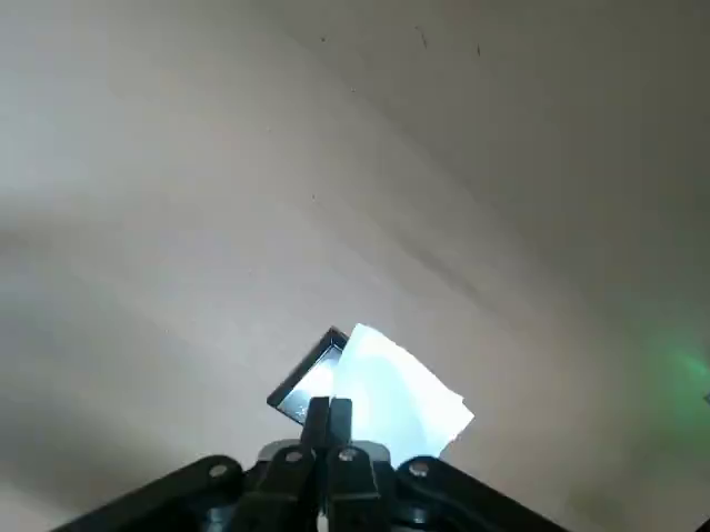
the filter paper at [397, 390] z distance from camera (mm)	171
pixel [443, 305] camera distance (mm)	526
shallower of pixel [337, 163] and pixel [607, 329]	pixel [337, 163]
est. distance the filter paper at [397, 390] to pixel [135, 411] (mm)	502
